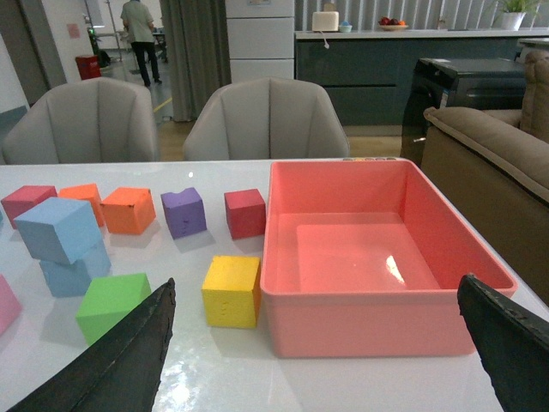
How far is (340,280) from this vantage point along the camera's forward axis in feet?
1.591

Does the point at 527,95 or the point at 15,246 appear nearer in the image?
the point at 15,246

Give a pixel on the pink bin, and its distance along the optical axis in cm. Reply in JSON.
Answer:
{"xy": [377, 330], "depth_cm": 34.5}

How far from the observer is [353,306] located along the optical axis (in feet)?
1.064

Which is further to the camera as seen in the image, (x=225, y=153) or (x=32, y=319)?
(x=225, y=153)

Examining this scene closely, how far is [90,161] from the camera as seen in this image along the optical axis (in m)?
1.143

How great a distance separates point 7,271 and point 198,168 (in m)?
0.439

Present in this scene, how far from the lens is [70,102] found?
1088mm

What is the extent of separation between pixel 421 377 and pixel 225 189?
0.517 m

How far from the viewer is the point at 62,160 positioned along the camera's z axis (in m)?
1.114

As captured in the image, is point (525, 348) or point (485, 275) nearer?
point (525, 348)

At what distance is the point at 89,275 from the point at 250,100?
766mm

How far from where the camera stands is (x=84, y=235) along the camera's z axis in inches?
17.25

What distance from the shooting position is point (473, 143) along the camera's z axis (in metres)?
1.325

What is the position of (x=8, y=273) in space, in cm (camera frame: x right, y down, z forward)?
(-40.3, 9.6, 51.1)

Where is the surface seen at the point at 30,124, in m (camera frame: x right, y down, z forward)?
(-0.750, -0.264, 1.038)

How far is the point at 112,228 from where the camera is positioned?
1.946 feet

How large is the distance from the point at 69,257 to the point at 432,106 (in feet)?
6.390
